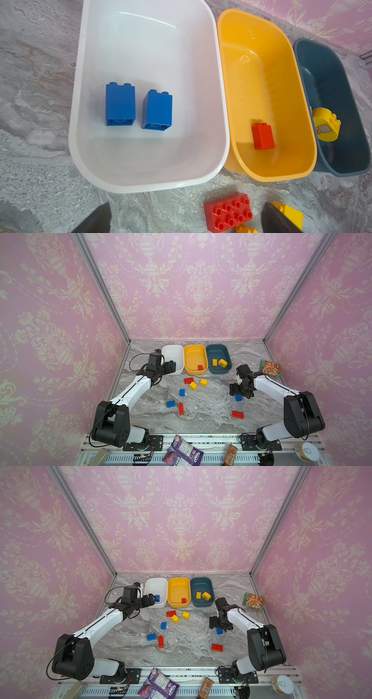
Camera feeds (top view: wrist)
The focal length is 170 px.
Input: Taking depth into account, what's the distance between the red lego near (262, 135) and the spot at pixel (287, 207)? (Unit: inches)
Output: Approximately 4.1in.
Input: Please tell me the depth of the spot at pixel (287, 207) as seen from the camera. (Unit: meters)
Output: Approximately 0.264m.
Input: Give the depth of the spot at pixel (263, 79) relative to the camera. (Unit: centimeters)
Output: Approximately 35.2cm.
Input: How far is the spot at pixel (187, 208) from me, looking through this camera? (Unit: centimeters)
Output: Approximately 23.5cm.
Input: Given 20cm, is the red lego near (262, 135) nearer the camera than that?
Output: No.
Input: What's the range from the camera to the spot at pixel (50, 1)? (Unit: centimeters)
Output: Approximately 22.7cm.
